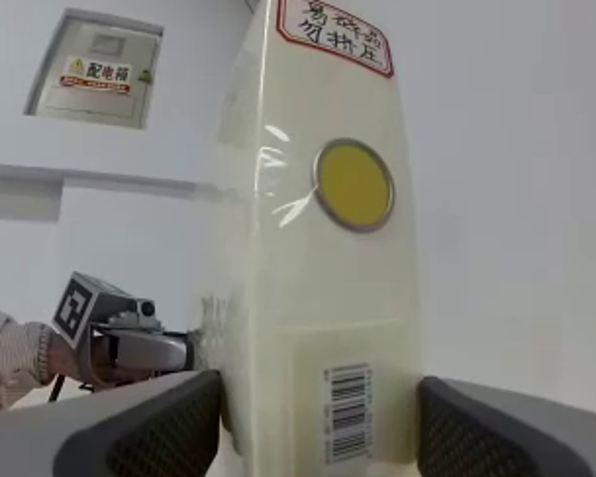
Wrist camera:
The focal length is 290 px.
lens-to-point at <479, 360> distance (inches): 17
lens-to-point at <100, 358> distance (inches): 10
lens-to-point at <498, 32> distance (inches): 15
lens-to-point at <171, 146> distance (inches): 40
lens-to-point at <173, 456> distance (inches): 3
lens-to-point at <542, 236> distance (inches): 14
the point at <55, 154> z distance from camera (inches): 32
